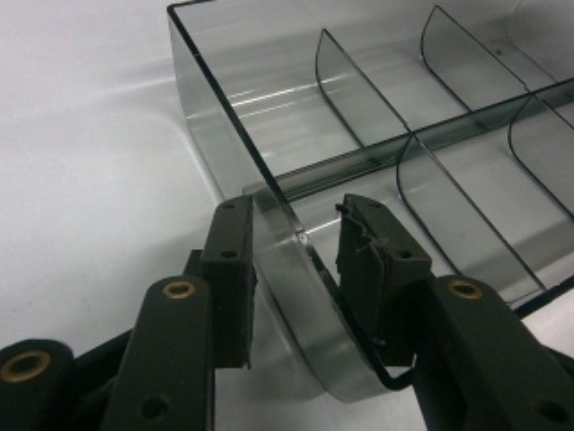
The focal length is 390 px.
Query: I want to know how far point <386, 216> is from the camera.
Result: Around 8.7 centimeters
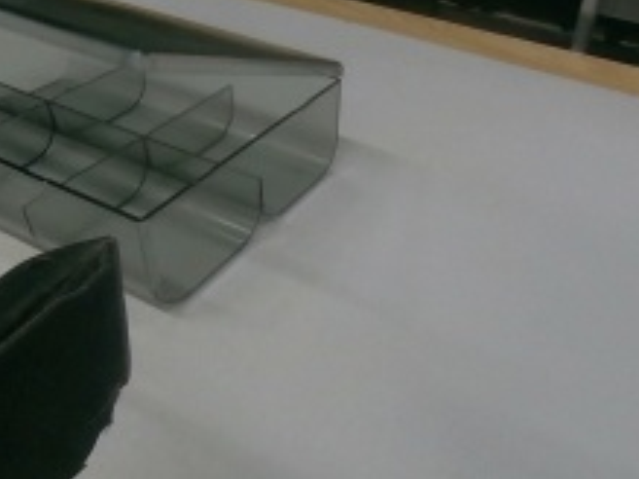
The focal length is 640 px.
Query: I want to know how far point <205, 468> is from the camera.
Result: Around 18.4 centimeters
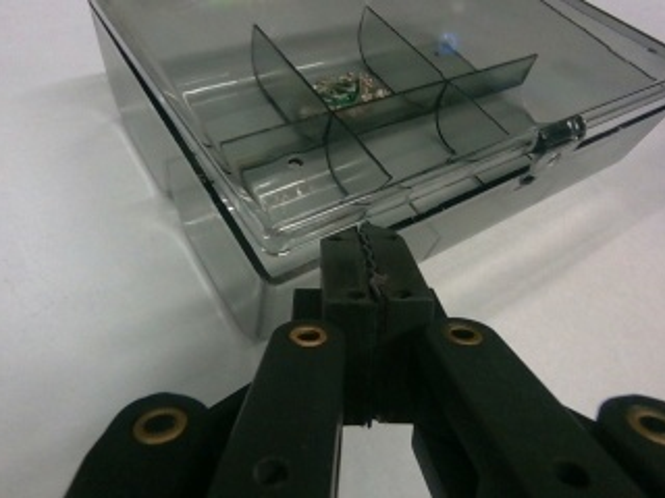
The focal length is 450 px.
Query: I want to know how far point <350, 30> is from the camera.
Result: Around 21.9 centimeters
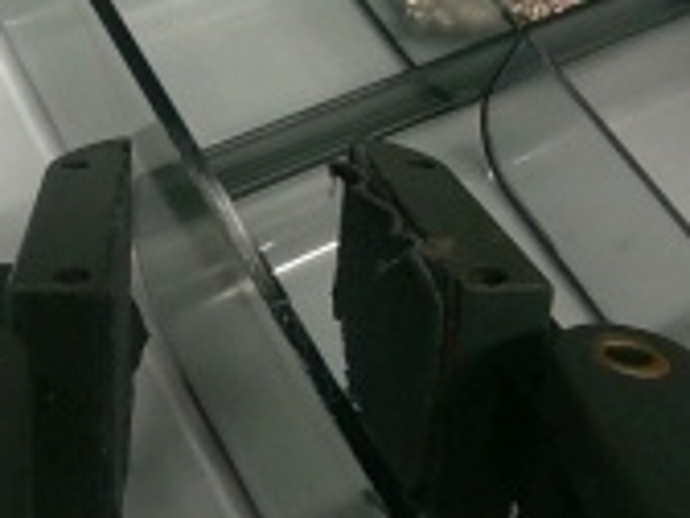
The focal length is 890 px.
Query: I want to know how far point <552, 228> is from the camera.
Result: Around 14.6 centimeters
